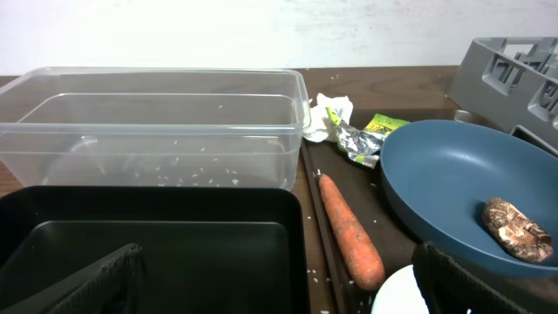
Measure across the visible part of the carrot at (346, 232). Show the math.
Actual span ~ 2.5 cm
Endpoints: (337, 237), (361, 225)
Apparent span = sqrt((361 - 337)**2 + (237 - 225)**2) = 27 px
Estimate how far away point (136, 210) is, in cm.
27.6
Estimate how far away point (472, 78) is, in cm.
46.9
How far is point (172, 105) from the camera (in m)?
0.373
